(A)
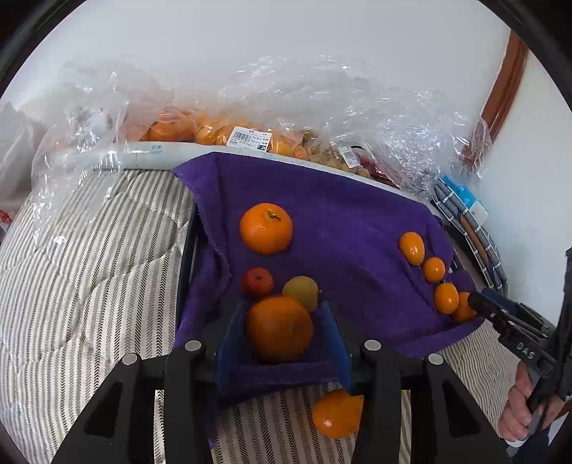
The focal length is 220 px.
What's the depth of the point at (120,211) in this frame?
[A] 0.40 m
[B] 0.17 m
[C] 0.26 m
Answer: [B]
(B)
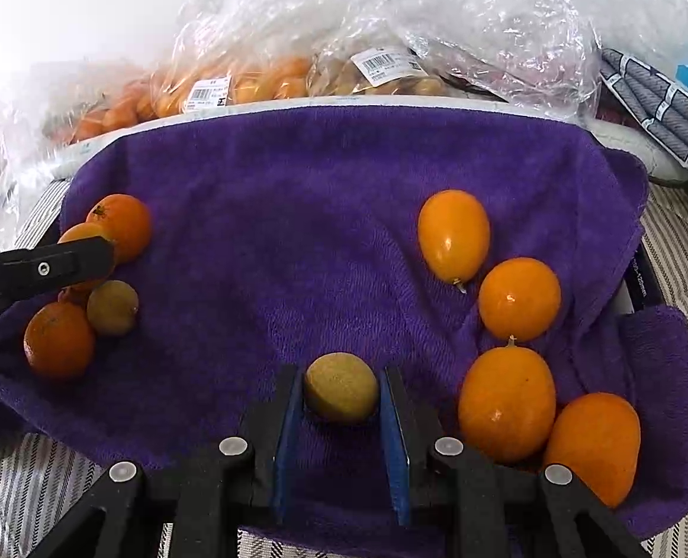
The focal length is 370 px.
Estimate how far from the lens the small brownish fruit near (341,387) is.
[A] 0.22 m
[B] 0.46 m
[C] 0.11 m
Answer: [C]
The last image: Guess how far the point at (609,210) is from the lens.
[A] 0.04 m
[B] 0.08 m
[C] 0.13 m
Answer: [C]
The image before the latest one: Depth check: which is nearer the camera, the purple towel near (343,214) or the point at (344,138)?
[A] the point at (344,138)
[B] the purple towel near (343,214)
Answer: [B]
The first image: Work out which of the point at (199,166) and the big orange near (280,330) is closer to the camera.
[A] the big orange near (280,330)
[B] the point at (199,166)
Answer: [A]
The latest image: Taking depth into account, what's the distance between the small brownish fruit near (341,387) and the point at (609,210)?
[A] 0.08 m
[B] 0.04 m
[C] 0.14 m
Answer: [C]
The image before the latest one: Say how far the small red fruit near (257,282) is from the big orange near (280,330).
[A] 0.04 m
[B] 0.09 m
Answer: [A]
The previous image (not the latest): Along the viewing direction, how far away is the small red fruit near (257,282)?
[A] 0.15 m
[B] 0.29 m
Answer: [A]
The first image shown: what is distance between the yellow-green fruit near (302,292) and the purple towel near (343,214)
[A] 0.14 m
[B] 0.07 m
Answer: [A]
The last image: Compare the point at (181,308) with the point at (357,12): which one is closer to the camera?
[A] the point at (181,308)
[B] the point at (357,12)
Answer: [A]
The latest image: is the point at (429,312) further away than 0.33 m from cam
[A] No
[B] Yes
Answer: [A]
